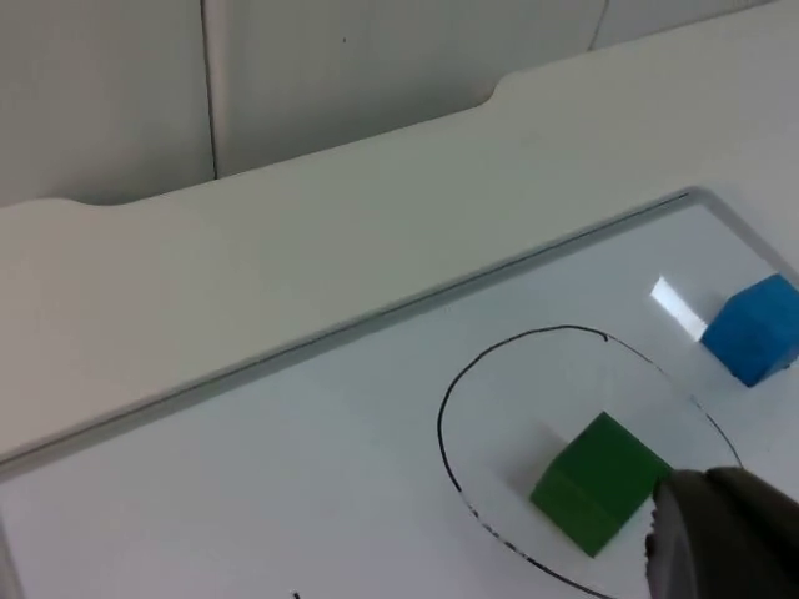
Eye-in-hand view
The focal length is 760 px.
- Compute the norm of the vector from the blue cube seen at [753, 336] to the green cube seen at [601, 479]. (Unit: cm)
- about 17.7 cm
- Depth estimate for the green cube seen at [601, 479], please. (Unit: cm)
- about 41.7 cm
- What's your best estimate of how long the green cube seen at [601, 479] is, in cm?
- about 6.8 cm
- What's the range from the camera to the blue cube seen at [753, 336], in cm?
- about 51.6 cm
